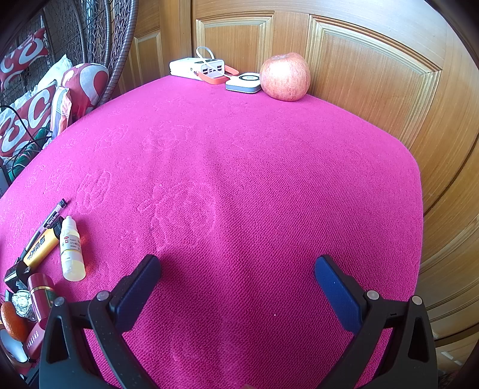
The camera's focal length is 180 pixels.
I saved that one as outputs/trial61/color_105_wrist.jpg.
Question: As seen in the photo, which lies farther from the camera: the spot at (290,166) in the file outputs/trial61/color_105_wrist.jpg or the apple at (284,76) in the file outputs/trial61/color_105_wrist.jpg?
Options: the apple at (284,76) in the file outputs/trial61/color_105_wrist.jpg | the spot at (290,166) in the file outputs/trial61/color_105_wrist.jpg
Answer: the apple at (284,76) in the file outputs/trial61/color_105_wrist.jpg

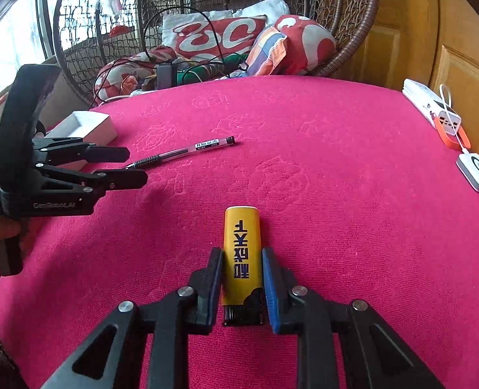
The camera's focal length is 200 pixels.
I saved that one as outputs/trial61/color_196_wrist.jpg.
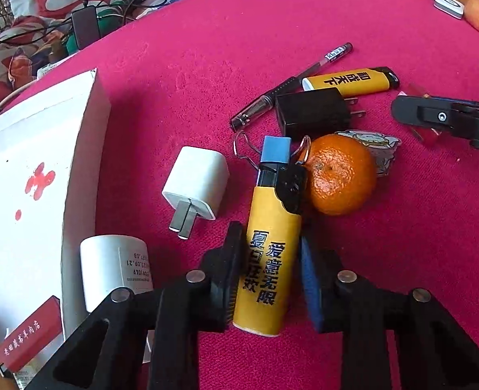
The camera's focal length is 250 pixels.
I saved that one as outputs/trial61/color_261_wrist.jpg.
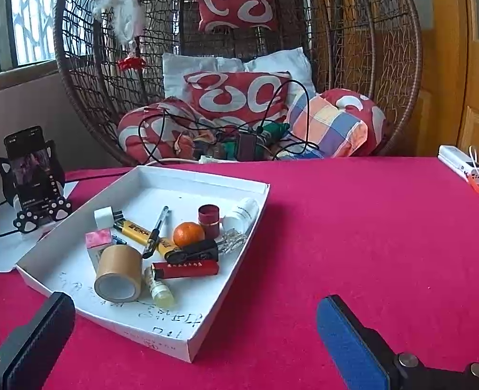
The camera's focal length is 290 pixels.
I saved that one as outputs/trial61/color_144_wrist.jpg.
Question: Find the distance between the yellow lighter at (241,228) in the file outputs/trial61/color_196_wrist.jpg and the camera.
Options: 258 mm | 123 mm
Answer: 123 mm

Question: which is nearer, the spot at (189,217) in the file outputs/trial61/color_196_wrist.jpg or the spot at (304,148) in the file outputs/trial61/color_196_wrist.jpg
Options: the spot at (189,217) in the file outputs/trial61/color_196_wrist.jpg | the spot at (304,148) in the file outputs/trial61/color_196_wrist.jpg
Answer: the spot at (189,217) in the file outputs/trial61/color_196_wrist.jpg

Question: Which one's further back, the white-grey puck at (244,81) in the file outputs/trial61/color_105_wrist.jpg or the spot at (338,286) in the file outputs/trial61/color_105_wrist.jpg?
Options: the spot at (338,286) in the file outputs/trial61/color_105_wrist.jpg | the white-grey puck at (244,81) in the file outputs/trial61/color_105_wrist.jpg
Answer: the white-grey puck at (244,81) in the file outputs/trial61/color_105_wrist.jpg

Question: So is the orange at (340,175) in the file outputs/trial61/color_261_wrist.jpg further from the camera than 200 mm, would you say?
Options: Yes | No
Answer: No

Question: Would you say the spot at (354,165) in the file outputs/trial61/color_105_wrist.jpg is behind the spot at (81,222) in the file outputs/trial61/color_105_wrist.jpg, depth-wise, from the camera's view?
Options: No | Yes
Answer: Yes

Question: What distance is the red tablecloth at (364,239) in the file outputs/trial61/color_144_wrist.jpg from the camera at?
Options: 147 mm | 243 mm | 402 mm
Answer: 402 mm

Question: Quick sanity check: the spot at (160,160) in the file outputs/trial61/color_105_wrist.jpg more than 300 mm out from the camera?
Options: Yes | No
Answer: No

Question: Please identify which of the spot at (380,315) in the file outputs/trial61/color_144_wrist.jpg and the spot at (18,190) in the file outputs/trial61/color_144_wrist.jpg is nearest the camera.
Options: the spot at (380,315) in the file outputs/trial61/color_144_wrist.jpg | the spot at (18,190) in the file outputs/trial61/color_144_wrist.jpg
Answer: the spot at (380,315) in the file outputs/trial61/color_144_wrist.jpg

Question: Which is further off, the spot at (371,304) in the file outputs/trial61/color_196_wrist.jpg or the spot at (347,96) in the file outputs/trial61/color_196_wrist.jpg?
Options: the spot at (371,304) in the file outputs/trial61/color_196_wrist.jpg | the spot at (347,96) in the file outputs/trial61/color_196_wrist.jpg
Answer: the spot at (347,96) in the file outputs/trial61/color_196_wrist.jpg

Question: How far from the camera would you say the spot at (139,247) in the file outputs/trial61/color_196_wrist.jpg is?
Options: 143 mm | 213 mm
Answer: 143 mm

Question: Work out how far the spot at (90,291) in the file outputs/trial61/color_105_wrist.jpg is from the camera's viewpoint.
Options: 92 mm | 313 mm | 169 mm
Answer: 92 mm

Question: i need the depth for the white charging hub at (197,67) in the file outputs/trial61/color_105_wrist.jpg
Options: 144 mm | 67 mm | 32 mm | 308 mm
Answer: 308 mm

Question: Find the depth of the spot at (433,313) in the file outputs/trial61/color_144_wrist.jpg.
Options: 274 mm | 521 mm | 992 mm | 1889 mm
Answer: 274 mm

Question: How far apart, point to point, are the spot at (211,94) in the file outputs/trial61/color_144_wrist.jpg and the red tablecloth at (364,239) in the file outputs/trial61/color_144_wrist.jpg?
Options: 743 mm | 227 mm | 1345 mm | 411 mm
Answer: 743 mm

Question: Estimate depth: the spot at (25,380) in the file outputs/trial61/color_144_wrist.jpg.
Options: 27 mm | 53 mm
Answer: 53 mm

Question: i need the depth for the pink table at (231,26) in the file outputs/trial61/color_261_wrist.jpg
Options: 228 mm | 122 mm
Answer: 228 mm

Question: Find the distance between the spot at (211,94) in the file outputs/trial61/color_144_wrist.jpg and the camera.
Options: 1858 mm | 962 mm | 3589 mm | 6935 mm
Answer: 962 mm

